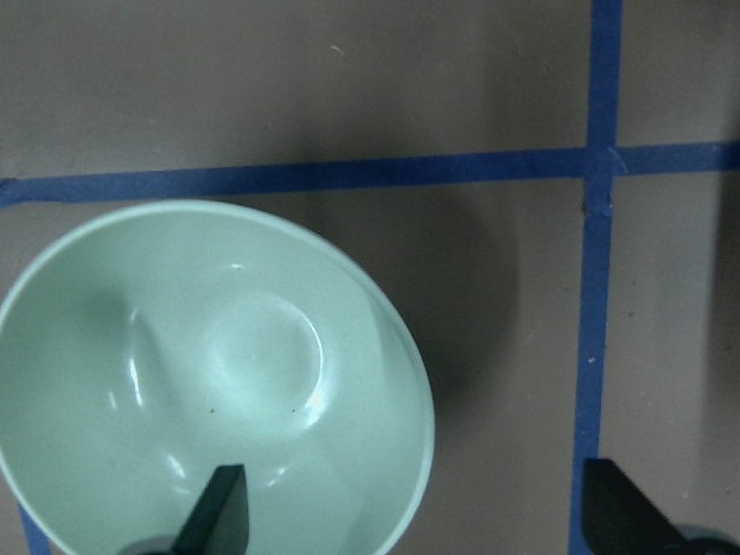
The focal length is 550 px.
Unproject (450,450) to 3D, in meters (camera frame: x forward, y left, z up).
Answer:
(0.221, -0.032, -0.069)

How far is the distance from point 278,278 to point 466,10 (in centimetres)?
11.0

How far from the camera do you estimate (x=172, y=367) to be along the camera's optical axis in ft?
0.70

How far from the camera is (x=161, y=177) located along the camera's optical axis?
0.654ft

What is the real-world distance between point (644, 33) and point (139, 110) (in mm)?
172

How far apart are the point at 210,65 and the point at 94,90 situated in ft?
0.14

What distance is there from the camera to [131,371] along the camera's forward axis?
20.6 centimetres

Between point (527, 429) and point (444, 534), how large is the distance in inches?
2.31

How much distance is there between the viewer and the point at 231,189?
0.20m

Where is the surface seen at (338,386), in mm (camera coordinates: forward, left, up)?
(206, 12, -40)

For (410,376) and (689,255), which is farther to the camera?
(689,255)

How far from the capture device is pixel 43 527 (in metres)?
0.17

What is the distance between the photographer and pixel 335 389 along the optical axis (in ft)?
0.68

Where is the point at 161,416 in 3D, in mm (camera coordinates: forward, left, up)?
(213, 80, -54)

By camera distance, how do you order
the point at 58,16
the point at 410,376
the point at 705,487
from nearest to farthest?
the point at 410,376
the point at 58,16
the point at 705,487

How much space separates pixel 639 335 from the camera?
205mm

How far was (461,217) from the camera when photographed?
7.74 inches

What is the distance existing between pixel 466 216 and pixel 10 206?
0.556ft

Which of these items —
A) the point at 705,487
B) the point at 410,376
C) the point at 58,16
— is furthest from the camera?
the point at 705,487

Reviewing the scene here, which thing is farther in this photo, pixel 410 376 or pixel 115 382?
pixel 115 382

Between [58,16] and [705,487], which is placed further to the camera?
[705,487]

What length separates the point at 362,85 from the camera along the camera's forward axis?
0.615ft

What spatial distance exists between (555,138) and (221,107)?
0.12 metres
